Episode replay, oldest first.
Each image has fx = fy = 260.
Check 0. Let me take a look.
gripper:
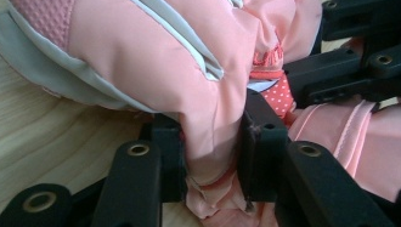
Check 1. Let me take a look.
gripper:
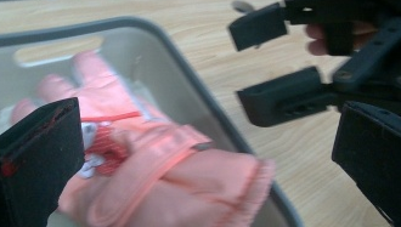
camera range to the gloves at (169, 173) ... 14.7 centimeters.
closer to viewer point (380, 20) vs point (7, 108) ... Point (380, 20).
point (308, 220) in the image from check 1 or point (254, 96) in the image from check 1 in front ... Point (254, 96) in the image from check 1.
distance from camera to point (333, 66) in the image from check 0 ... 10.2 centimeters.
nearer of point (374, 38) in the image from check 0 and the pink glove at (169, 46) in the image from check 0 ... The pink glove at (169, 46) in the image from check 0.
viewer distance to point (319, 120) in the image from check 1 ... 38.2 centimeters.
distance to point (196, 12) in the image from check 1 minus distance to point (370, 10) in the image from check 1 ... 30.0 centimeters.
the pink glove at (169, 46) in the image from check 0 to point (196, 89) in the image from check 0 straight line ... 1.4 centimeters.
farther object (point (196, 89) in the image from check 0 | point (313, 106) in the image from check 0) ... Point (313, 106) in the image from check 0.
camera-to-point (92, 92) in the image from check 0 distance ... 7.6 centimeters.
